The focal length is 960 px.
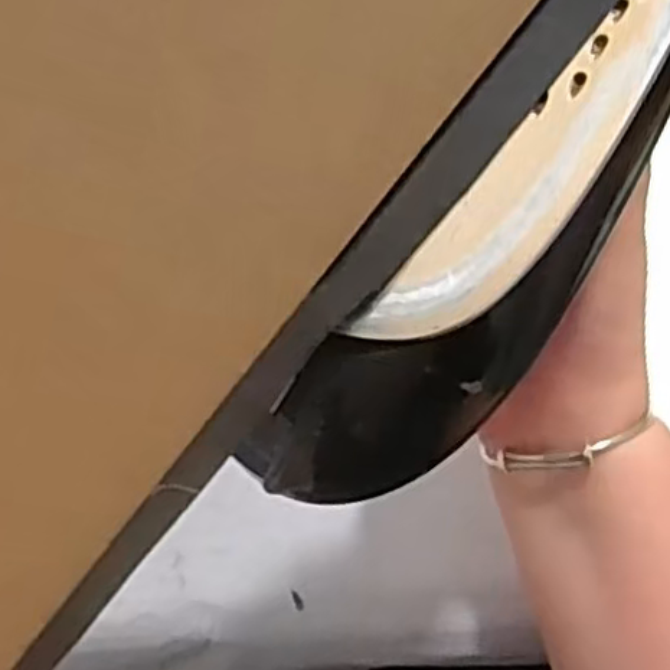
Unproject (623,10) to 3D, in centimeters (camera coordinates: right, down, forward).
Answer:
(6.9, -7.8, 22.2)

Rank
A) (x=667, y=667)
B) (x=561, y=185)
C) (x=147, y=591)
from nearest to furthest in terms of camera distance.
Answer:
(x=561, y=185)
(x=667, y=667)
(x=147, y=591)

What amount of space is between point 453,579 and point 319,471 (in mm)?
195

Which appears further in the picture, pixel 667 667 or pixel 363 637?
pixel 363 637

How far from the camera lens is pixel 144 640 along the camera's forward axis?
1.407ft

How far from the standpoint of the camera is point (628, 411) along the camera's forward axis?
0.342 m

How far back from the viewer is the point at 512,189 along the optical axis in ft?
0.725

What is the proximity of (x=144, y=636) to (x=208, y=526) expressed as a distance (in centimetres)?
5.2

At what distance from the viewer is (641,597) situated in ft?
1.106

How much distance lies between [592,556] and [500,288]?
0.548 ft

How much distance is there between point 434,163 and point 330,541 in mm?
247

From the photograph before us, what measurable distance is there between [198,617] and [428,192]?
26.7 centimetres

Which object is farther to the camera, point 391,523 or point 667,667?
point 391,523

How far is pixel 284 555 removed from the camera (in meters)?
0.434

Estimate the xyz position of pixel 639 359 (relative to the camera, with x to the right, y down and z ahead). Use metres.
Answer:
(0.112, 0.009, 0.343)

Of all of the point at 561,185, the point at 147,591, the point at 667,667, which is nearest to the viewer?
the point at 561,185

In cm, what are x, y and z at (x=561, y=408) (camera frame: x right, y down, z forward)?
(8.1, 2.6, 33.5)

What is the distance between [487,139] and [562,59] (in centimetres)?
2.6

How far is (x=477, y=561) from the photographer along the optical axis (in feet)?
1.401

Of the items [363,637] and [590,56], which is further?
[363,637]

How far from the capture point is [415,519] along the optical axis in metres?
0.432

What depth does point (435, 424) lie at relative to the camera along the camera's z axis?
256 millimetres

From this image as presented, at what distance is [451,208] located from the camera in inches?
8.86
